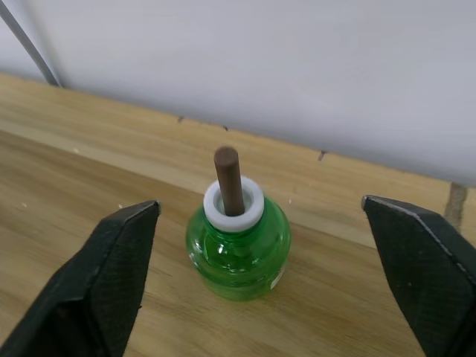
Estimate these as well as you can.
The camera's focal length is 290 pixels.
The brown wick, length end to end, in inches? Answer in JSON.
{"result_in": 0.9}
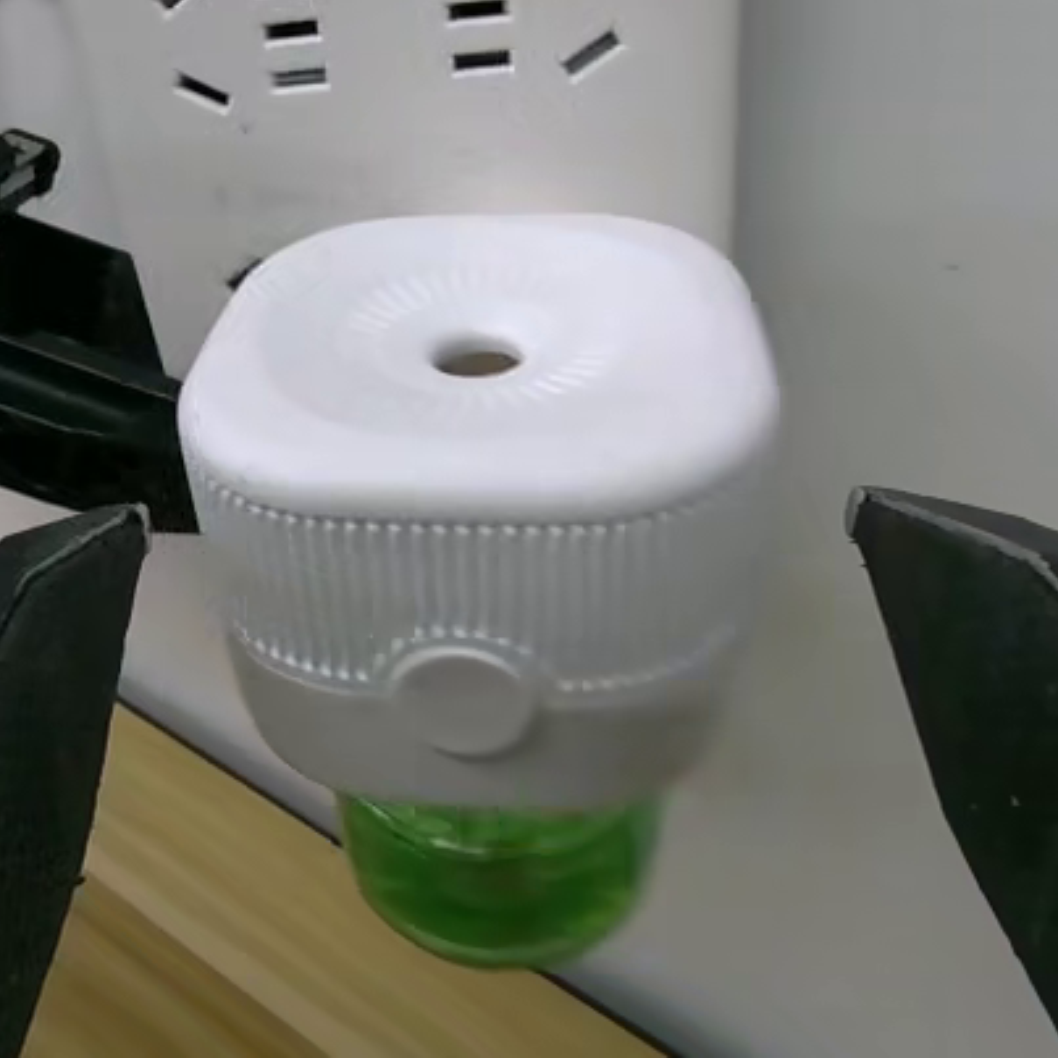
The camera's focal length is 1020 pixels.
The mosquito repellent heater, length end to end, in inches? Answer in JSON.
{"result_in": 3.8}
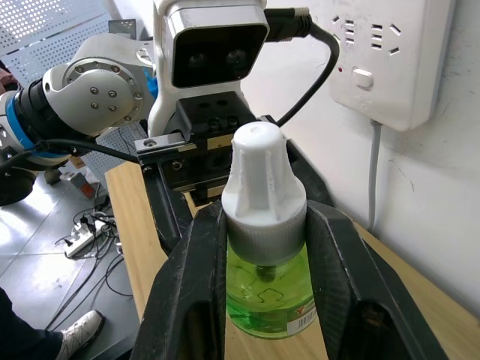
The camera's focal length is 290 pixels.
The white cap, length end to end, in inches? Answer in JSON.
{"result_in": 1.8}
